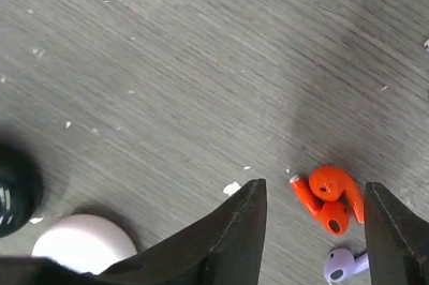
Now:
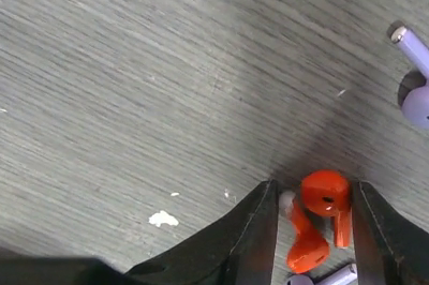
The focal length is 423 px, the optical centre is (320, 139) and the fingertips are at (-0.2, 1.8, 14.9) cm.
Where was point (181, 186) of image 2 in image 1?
[253, 161]
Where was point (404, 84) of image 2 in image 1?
out of view
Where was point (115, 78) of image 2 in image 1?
[216, 70]
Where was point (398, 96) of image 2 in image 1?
[428, 93]
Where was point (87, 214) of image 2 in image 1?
[176, 182]
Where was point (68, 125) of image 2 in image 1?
[175, 106]
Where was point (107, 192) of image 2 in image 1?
[195, 163]
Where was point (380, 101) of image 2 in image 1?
[414, 96]
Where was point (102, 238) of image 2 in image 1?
[184, 204]
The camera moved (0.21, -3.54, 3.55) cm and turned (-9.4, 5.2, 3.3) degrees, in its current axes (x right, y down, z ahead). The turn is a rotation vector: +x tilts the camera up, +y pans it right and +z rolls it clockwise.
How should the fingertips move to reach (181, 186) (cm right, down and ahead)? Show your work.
Same point in image 1: (253, 161)
Lens distortion: small
Without the rotation = (253, 161) rotated by (9.4, -5.2, -3.3) degrees = (212, 96)
Disparity in y = 96 - 186 = -90 px
Pixels from centre = 96 - 139 = -43 px
Depth = (focal length * move down - pixels from centre * move ahead) / disparity = (423 * (-3.54) - (-43) * 3.55) / (-90) = (-1497.42 - (-152.65)) / (-90) = -1344.77 / (-90) = 14.9 cm
Right of the camera = (x - centre x) * depth / focal length = (181 - 320) * 14.9 / 423 = -4.9 cm
Down from the camera = (y - centre y) * depth / focal length = (186 - 139) * 14.9 / 423 = 1.7 cm
Offset = (right, down, depth) - fingertips = (-4.9, 1.7, 14.9) - (-0.2, 1.8, 14.9) = (-4.7, -0.1, 0.0) cm
Between the fingers? maybe
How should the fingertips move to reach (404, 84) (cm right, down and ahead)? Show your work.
Same point in image 1: out of view, so can't triangulate
Depth: about 13.3 cm
Right of the camera = (x - centre x) * depth / focal length = (404 - 320) * 13.3 / 423 = 2.6 cm
Down from the camera = (y - centre y) * depth / focal length = (84 - 139) * 13.3 / 423 = -1.7 cm
Offset = (right, down, depth) - fingertips = (2.6, -1.7, 13.3) - (-0.2, 1.8, 14.9) = (2.8, -3.5, -1.6) cm
Between the fingers? no
